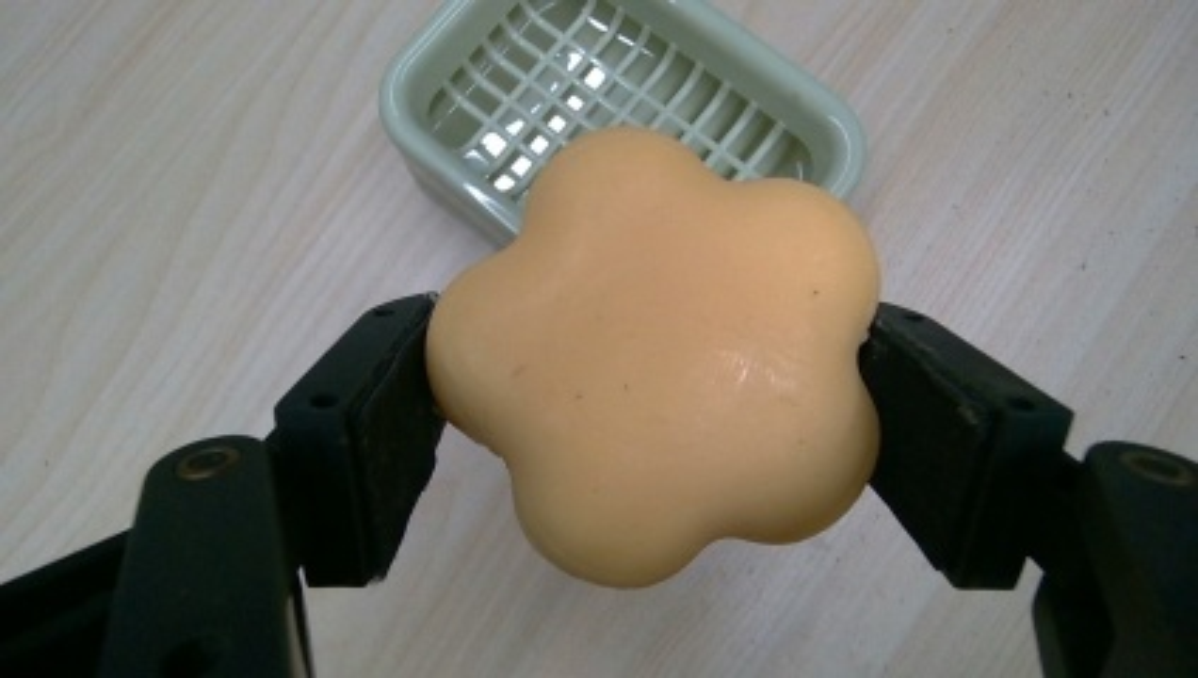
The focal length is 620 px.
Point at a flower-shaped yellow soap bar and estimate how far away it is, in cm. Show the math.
Pixel: (645, 340)
Edges: (652, 134), (652, 583)
Span in the image = 583 − 134 = 449 px
True span ≈ 5.9 cm
Depth = focal length × true span ÷ span in the image = 620 × 5.9 ÷ 449 = 8.1 cm
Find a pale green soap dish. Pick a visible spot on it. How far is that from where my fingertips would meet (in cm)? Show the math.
Where the fingertips would meet: at (654, 350), depth ≈ 11.2 cm
Pale green soap dish: at (521, 72), depth ≈ 18.5 cm
Ahead = object depth − fingertip depth = 18.5 − 11.2 = 7.3 cm
Right of the fingertips ≈ -3.3 cm
Down from the fingertips ≈ -8.3 cm
Total distance = √(ahead² + right² + down²) = √(7.3² + (-3.3)² + (-8.3)²) = 11.5 cm
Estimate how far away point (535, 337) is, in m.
0.08
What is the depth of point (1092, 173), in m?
0.19
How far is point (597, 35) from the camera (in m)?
0.19
